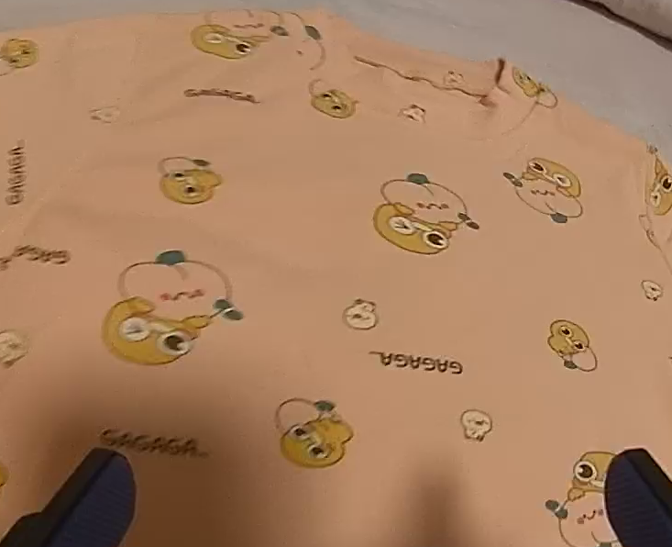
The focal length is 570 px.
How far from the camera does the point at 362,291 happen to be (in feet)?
0.69

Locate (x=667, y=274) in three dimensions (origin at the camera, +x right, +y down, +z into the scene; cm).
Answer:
(17.4, 0.0, 26.0)

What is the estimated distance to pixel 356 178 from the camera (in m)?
0.24

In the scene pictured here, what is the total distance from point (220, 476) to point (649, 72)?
430mm

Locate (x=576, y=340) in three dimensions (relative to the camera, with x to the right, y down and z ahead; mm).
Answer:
(102, 28, 223)

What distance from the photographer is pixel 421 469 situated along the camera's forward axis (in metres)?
0.18

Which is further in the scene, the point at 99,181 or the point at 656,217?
the point at 656,217

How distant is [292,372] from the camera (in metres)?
0.19

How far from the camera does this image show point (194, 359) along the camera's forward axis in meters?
0.18

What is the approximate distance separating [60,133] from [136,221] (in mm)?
62

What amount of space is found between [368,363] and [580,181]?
16.2 centimetres

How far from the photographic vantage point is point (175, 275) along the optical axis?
0.647 feet

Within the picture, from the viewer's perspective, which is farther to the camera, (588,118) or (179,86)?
(588,118)

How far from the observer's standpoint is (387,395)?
0.629 feet

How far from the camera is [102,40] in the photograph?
25.5 centimetres

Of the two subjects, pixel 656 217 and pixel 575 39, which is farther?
pixel 575 39

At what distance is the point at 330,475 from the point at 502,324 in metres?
0.09
